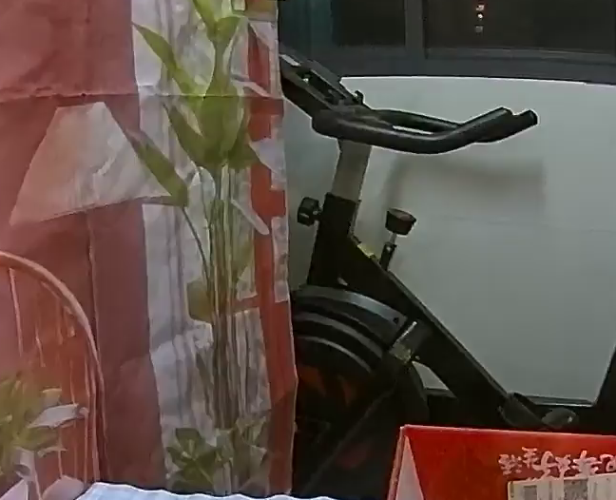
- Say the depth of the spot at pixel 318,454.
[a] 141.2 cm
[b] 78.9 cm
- a
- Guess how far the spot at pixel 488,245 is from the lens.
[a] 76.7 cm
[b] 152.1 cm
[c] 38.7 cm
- b
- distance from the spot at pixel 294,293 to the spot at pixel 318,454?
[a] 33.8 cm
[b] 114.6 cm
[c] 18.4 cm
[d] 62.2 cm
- a
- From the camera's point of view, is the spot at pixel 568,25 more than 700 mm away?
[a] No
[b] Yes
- b
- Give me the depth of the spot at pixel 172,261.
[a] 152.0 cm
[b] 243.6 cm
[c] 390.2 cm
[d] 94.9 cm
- d
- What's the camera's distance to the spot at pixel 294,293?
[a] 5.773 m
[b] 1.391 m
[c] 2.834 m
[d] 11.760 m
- b
